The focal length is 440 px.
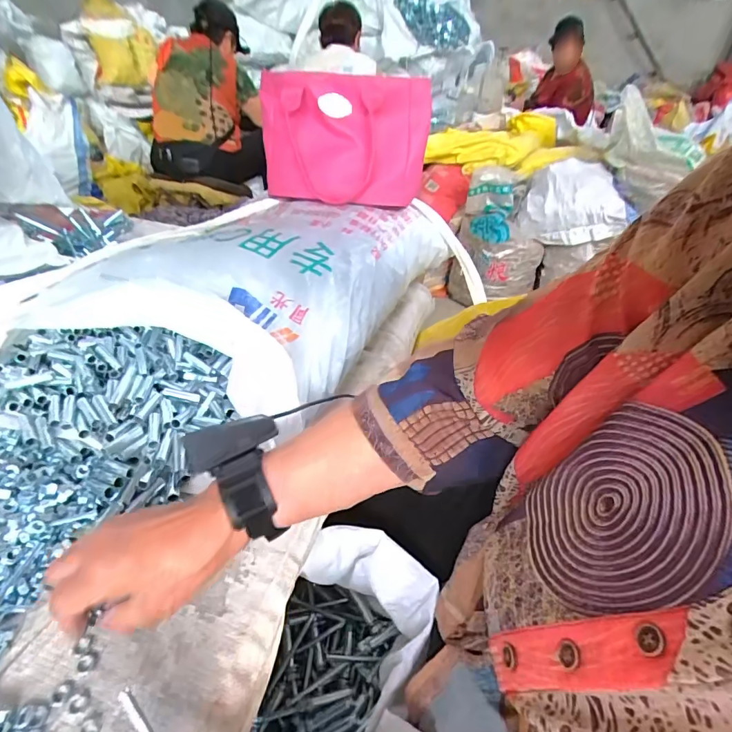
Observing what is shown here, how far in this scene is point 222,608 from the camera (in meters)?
0.368

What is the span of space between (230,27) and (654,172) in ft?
5.467

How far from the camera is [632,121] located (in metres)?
1.516

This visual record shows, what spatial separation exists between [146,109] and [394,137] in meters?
2.162

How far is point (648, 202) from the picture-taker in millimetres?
1576

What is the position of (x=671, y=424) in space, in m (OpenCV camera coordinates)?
(0.147, 0.028, 0.214)

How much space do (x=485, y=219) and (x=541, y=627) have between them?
1684 mm

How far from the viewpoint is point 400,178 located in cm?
74.8

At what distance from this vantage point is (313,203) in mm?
722

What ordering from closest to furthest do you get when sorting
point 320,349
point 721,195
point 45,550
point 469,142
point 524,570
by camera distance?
point 721,195, point 524,570, point 45,550, point 320,349, point 469,142

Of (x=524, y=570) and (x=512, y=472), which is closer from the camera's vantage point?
(x=524, y=570)

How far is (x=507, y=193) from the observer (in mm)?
1701

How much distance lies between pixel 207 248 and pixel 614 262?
21.02 inches

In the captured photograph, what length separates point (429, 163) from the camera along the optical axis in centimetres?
190.4

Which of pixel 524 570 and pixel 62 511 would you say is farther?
pixel 62 511

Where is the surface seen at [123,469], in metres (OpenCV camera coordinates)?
(-0.239, 0.102, 0.438)

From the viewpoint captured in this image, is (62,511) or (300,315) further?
(300,315)

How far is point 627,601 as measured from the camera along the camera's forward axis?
0.693 feet

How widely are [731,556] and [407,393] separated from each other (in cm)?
20.9

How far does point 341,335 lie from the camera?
1.856ft

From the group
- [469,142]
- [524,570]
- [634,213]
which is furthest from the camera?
[469,142]

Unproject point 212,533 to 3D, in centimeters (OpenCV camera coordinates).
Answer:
(-11.2, 12.2, 32.2)

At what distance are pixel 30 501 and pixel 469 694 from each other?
1.337 ft
